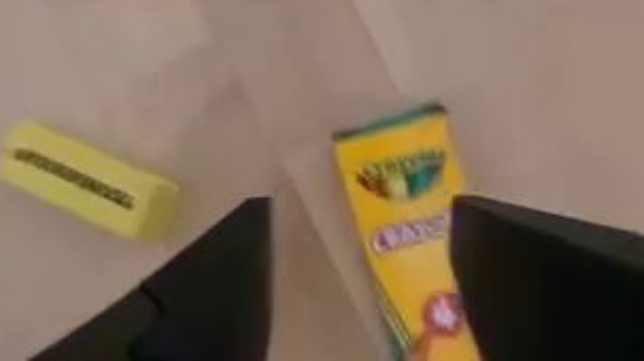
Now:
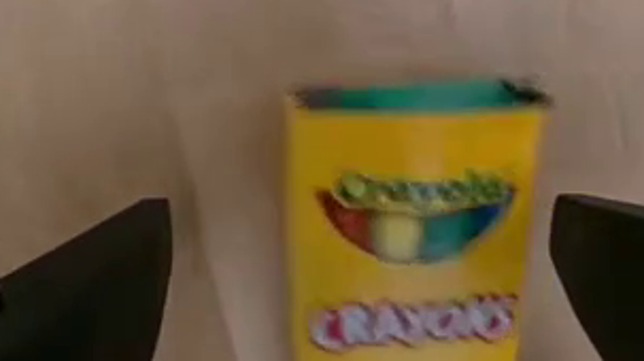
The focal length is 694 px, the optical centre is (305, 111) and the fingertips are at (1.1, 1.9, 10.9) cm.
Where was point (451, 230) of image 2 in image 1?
[422, 179]
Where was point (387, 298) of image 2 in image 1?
[404, 219]
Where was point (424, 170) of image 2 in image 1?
[400, 154]
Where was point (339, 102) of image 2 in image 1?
[355, 133]
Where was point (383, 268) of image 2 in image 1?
[396, 205]
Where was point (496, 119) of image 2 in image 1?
[426, 123]
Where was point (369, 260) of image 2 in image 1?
[388, 203]
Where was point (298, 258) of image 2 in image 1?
[356, 209]
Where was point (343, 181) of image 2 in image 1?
[365, 167]
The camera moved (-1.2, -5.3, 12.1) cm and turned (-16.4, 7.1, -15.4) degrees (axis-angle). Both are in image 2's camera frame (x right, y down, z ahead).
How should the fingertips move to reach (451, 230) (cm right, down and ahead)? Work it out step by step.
Match in image 1: (422, 179)
Lens distortion: small
Corrected for the turn = (422, 179) rotated by (16.4, -7.1, 15.4) degrees = (341, -2)
Disparity in y = -2 - 230 = -232 px
Pixels from centre = -2 - 111 = -113 px
Depth = (focal length · move down - pixels from centre · move ahead) / disparity = (694 · (-5.3) - (-113) · 12.1) / (-232) = (-3678.2 - (-1367.3)) / (-232) = -2310.9 / (-232) = 10.0 cm
Right of the camera = (x - centre x) · depth / focal length = (451 - 305) · 10.0 / 694 = 2.1 cm
Down from the camera = (y - centre y) · depth / focal length = (230 - 111) · 10.0 / 694 = 1.7 cm
From the fingertips = (right, down, depth) - fingertips = (2.1, 1.7, 10.0) - (1.1, 1.9, 10.9) = (1.0, -0.2, -0.9) cm
Between the fingers? yes
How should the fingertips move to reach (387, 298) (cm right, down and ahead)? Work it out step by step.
Match in image 1: (404, 219)
Lens distortion: small
Corrected for the turn = (404, 219) rotated by (16.4, -7.1, 15.4) degrees = (312, 32)
Disparity in y = 32 - 298 = -266 px
Pixels from centre = 32 - 111 = -79 px
Depth = (focal length · move down - pixels from centre · move ahead) / disparity = (694 · (-5.3) - (-79) · 12.1) / (-266) = (-3678.2 - (-955.9)) / (-266) = -2722.3 / (-266) = 10.2 cm
Right of the camera = (x - centre x) · depth / focal length = (387 - 305) · 10.2 / 694 = 1.2 cm
Down from the camera = (y - centre y) · depth / focal length = (298 - 111) · 10.2 / 694 = 2.7 cm
From the fingertips = (right, down, depth) - fingertips = (1.2, 2.7, 10.2) - (1.1, 1.9, 10.9) = (0.1, 0.8, -0.7) cm
Between the fingers? yes
